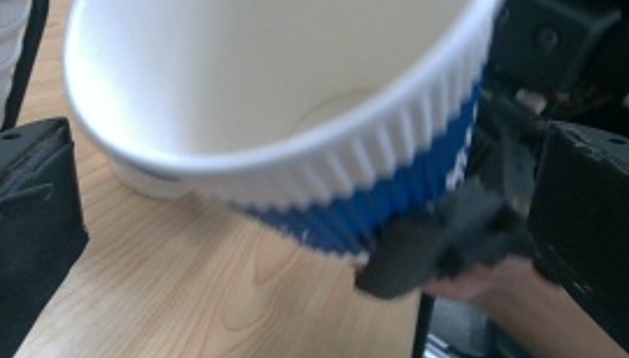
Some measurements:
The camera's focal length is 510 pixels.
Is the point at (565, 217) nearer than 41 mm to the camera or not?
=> No
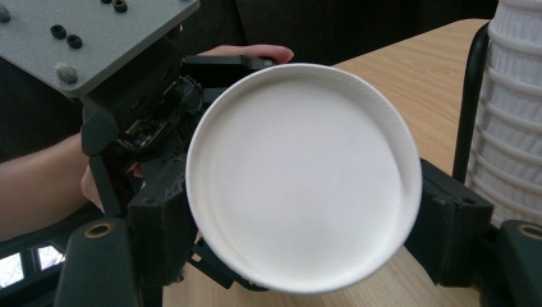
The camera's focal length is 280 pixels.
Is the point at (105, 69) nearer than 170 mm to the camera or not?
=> Yes
